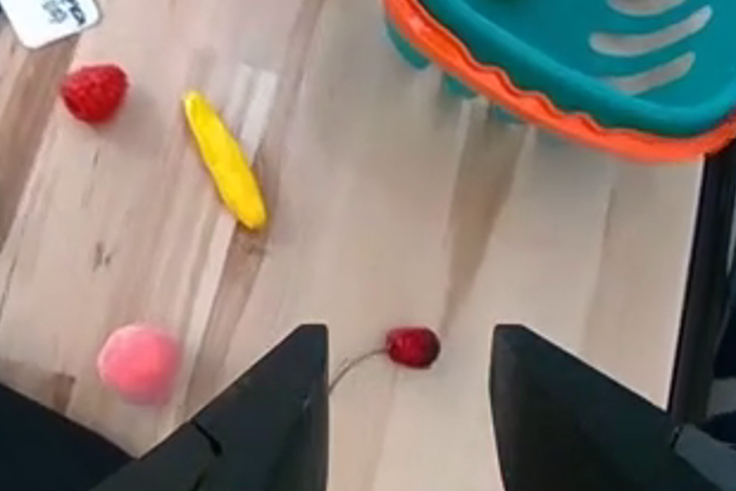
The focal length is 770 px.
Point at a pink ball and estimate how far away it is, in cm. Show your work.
Pixel: (139, 358)
Endpoints: (98, 351), (176, 374)
Size in the image = √((176 − 98)² + (374 − 351)²) = 81 px
Real size ≈ 3.2 cm
Distance from the camera = focal length × real size / size in the image = 770 × 3.2 / 81 = 30.4 cm
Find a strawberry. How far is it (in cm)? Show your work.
Pixel: (94, 94)
Endpoints: (60, 95), (125, 95)
Size in the image = 125 − 60 = 65 px
Real size ≈ 2.6 cm
Distance from the camera = focal length × real size / size in the image = 770 × 2.6 / 65 = 30.8 cm
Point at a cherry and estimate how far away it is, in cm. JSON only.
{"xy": [408, 346], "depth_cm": 34.2}
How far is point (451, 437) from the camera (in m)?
0.353
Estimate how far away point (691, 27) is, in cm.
36.4
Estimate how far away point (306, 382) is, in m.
0.085
